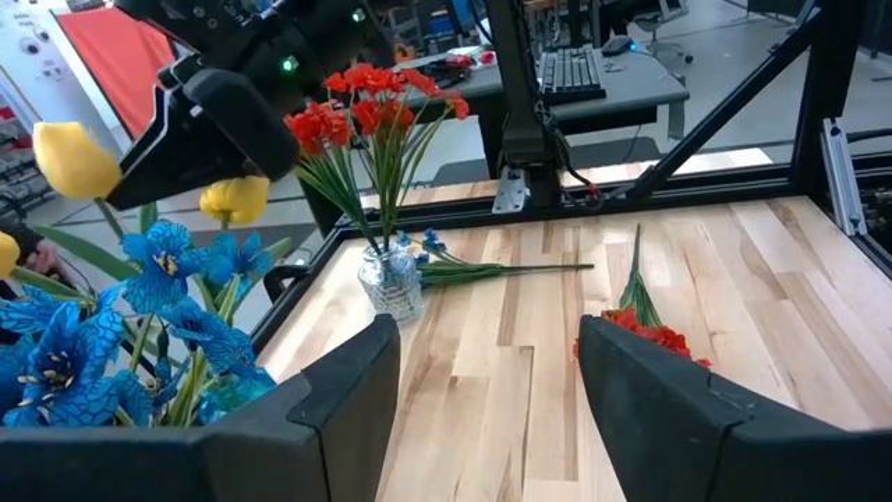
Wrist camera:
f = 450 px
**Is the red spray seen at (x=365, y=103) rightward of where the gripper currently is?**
no

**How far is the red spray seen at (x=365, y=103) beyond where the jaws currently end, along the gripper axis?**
Along the tool axis, the red spray seen at (x=365, y=103) sits beyond the tool tip by 41.5 centimeters.

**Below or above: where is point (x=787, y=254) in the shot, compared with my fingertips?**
In the shot, point (x=787, y=254) is above the fingertips.

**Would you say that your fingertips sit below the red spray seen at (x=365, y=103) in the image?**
Yes.

